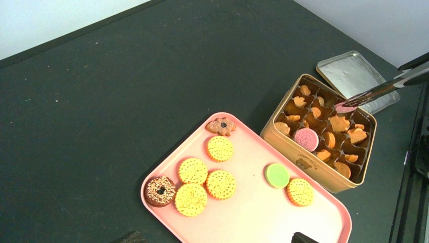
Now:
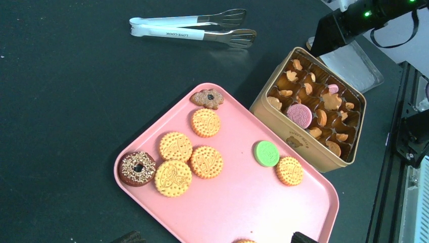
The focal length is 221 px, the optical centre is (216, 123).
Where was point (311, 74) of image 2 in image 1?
[319, 98]
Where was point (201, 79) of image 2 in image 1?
[215, 108]
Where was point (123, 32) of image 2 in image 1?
[148, 72]
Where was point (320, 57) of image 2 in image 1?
[330, 80]
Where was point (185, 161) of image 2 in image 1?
[201, 184]
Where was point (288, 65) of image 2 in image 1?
[296, 91]
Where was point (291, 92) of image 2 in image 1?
[298, 117]
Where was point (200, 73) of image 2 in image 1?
[214, 103]
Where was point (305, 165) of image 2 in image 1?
[315, 186]
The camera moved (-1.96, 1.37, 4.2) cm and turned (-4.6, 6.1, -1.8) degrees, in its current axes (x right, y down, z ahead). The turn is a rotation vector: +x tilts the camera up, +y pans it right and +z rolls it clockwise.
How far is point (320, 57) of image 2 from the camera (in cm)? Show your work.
Same point in image 1: (330, 80)
Lens distortion: small
Corrected for the turn = (330, 80) rotated by (4.6, -6.1, 1.8) degrees = (305, 67)
Shift in x = 305 - 320 = -15 px
Pixels from centre = 305 - 216 = 89 px
Depth = (focal length × move right - pixels from centre × move ahead) / shift = (221 × (-1.96) - 89 × 4.2) / (-15) = (-433.16 - 373.8) / (-15) = -806.96 / (-15) = 53.8 cm
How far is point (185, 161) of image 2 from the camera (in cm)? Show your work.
Same point in image 1: (201, 184)
Lens distortion: small
Corrected for the turn = (201, 184) rotated by (4.6, -6.1, 1.8) degrees = (176, 165)
Shift in x = 176 - 185 = -9 px, too small to triangulate
Estimated depth ≈ 30.5 cm
